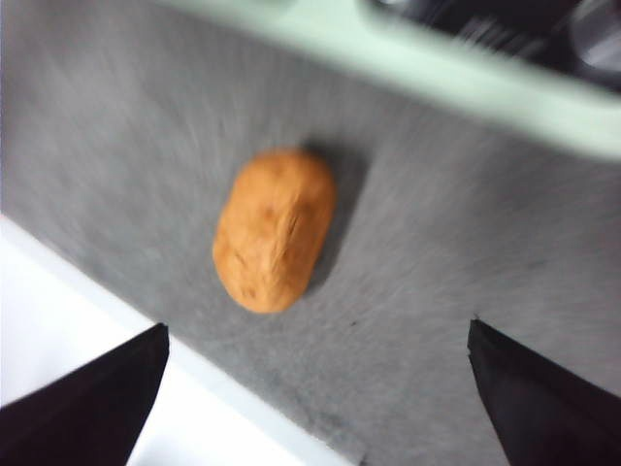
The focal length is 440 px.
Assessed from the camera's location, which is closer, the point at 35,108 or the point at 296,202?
the point at 296,202

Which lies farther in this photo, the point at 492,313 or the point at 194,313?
the point at 194,313

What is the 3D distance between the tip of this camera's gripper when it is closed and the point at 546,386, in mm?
57

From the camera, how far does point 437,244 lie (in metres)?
0.240

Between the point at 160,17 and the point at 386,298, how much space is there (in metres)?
0.246

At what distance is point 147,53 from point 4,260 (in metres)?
0.213

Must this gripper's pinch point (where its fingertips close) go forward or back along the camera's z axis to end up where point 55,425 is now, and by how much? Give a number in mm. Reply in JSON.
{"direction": "back", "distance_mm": 45}

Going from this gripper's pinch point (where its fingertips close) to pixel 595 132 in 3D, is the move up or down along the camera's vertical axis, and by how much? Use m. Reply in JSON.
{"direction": "up", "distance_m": 0.068}

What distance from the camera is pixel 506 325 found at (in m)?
0.228

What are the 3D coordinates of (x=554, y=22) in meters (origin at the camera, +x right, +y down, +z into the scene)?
(0.092, -0.081, 0.170)

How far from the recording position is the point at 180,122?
300 millimetres

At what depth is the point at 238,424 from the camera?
288 mm

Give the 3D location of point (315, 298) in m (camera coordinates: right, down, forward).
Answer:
(-0.002, 0.041, 0.267)

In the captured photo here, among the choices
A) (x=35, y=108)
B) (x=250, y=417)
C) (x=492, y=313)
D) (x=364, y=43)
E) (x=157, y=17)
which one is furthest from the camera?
(x=35, y=108)

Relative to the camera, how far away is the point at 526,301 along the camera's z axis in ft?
0.735

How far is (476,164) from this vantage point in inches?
9.16

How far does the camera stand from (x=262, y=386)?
0.281 m

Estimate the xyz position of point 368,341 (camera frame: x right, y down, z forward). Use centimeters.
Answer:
(2.9, 6.4, 25.5)

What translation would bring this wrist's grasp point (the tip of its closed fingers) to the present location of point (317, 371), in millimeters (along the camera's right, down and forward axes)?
(-1, 55, 143)

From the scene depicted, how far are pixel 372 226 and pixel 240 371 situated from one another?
129 millimetres

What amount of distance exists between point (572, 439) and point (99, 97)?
13.79 inches

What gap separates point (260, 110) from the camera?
0.913 feet

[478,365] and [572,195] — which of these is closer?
[478,365]

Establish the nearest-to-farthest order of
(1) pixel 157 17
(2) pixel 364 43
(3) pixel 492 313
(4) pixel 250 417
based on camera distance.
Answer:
(2) pixel 364 43
(3) pixel 492 313
(4) pixel 250 417
(1) pixel 157 17

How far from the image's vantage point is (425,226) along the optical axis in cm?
24.2

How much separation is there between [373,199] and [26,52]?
1.028ft

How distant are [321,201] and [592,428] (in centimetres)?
17.2
